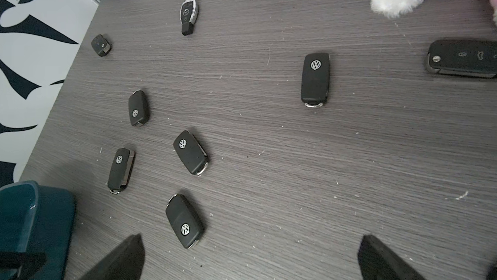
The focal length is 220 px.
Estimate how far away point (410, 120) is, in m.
0.243
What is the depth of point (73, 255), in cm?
38.3
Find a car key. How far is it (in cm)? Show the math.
Pixel: (475, 58)
Endpoints: (471, 76), (474, 40)
Apparent size = √((474 − 471)² + (76 − 40)²) = 36 px
Real size ≈ 3.5 cm
Distance = focal length × real size / apparent size = 220 × 3.5 / 36 = 21.4 cm
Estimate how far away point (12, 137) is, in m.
0.543
